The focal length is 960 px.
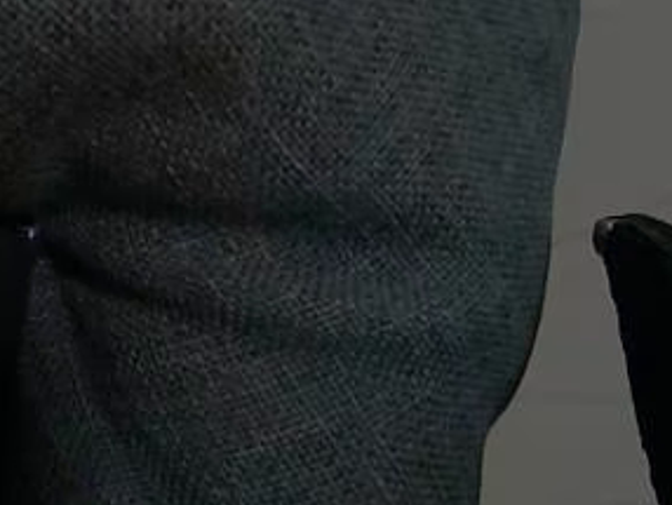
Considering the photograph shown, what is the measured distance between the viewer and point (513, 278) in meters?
0.12

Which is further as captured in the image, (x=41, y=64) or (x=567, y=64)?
(x=567, y=64)

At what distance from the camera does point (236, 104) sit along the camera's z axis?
96mm

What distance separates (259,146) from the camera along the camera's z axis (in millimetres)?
99

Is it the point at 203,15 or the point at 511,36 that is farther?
the point at 511,36

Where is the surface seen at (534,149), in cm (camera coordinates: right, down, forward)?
(2.5, -1.3, 12.4)

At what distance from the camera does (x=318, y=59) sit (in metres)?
0.10

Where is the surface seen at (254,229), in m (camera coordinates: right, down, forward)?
(-0.009, -0.003, 0.104)

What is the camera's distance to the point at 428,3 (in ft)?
0.37

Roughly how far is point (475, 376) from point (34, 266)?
0.173ft

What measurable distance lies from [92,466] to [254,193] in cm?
3.5

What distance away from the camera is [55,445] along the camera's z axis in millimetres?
105

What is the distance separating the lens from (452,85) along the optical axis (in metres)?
0.11

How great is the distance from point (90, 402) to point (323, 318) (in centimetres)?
2.8

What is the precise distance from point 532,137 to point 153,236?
0.05m

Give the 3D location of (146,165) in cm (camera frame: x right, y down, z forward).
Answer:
(-2.0, -0.9, 10.1)

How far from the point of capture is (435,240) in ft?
0.37

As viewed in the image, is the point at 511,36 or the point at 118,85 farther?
the point at 511,36

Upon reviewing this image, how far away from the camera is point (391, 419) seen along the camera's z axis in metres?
0.11

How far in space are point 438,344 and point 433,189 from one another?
18mm

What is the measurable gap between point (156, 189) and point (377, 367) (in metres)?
0.03
